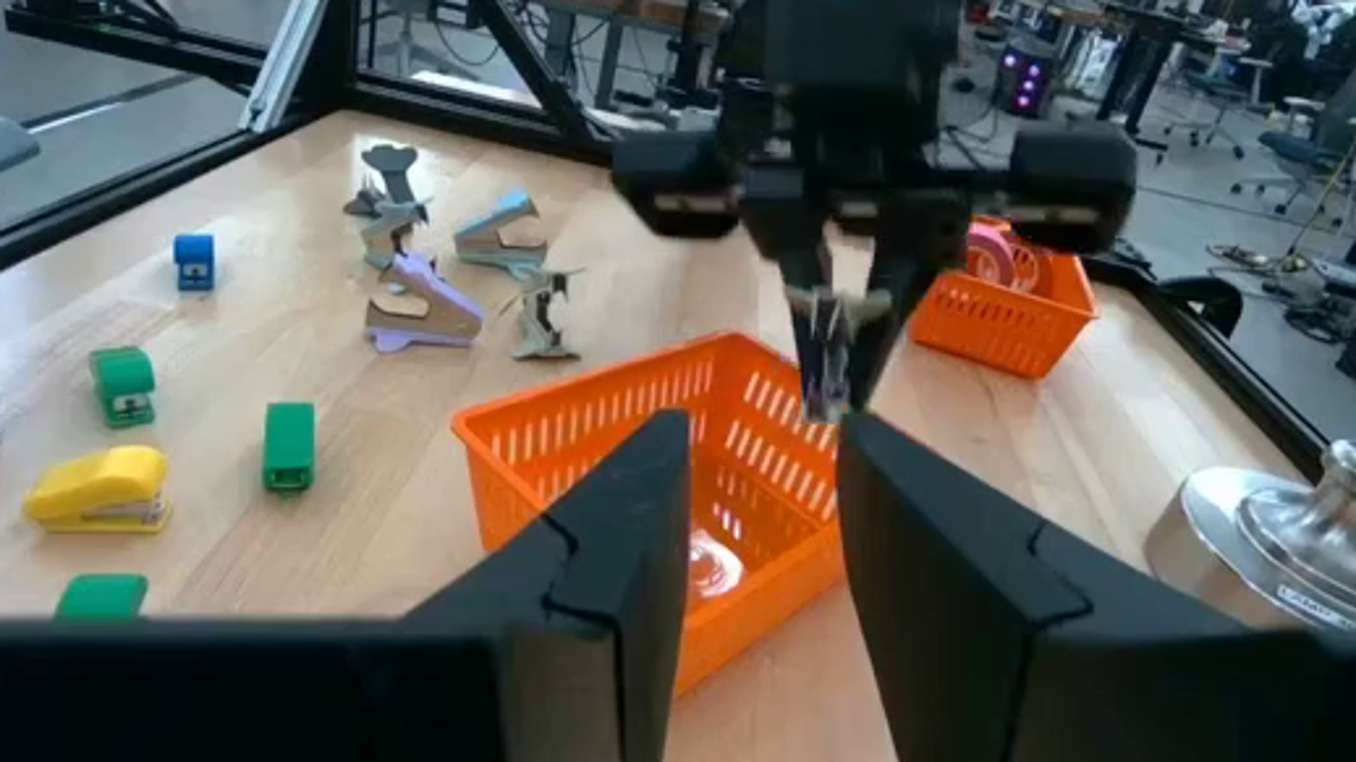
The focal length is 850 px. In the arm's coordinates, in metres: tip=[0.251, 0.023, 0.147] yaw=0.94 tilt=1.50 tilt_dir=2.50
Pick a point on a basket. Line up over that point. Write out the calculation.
Basket: pixel (710, 566)
Spot straight below the gripper: below the picture
Gap right in the picture ≈ 0.029 m
Gap up in the picture ≈ 0.162 m
Picture right, in the arm's axes = (cos(yaw), sin(yaw)) = (cos(0.94), sin(0.94)) = (0.590, 0.808)
Picture up, in the arm's axes = (-sin(yaw), cos(yaw)) = (-0.808, 0.590)
Move = gap right × picture right + gap up × picture up = 0.029 × (0.590, 0.808) + 0.162 × (-0.808, 0.590) = (-0.114, 0.119) m
Target = tip + move = (0.251, 0.023) + (-0.114, 0.119) = (0.137, 0.142) m
Distance to move = √((-0.114)² + 0.119²) = 0.165 m
Lined up before the move (within 0.02 m)? 0.165 ≥ 0.02, so no
